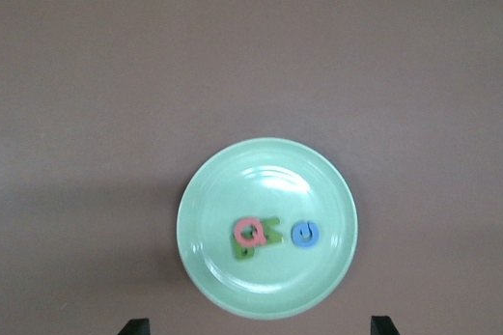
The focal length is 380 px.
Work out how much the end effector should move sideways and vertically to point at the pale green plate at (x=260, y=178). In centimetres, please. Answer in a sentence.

In the wrist camera view, aligning the jaws with the pale green plate at (x=260, y=178) takes a move of 1.5 cm to the left and 3.9 cm up.

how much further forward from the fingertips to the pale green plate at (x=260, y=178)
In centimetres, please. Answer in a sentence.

The fingertips would draw even with the pale green plate at (x=260, y=178) after a forward move of 26.3 cm.

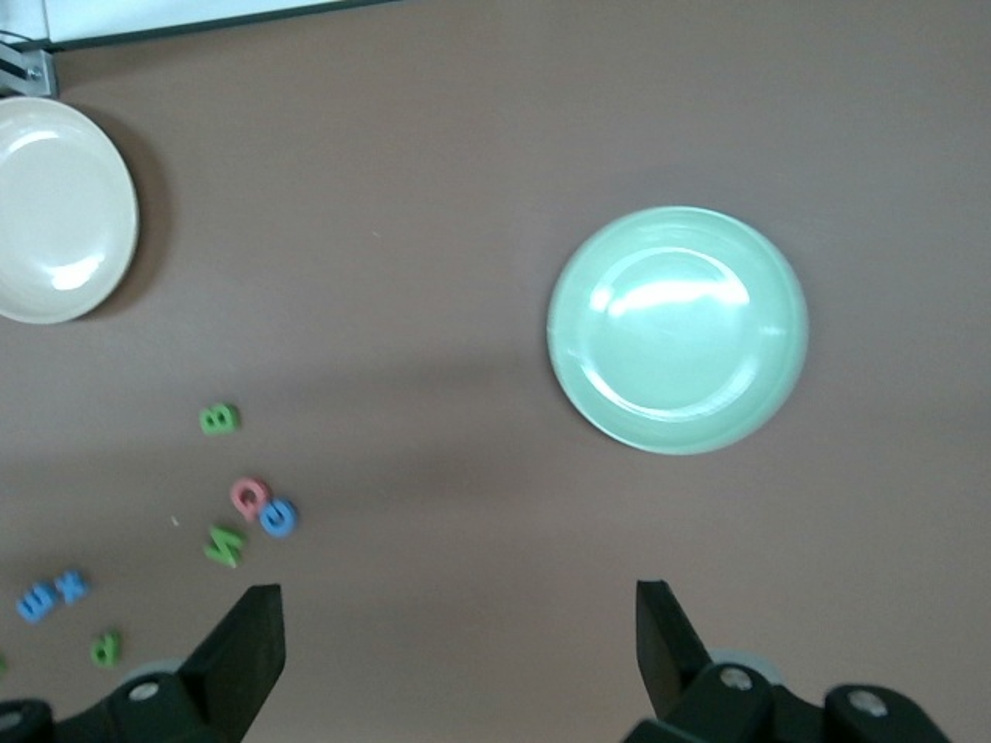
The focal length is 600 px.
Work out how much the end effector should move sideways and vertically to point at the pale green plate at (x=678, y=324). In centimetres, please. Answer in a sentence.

In the wrist camera view, aligning the jaws with the pale green plate at (x=678, y=324) takes a move of 16.2 cm to the right and 6.2 cm up.

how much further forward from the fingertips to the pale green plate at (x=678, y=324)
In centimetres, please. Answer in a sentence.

The fingertips would draw even with the pale green plate at (x=678, y=324) after a forward move of 33.9 cm.

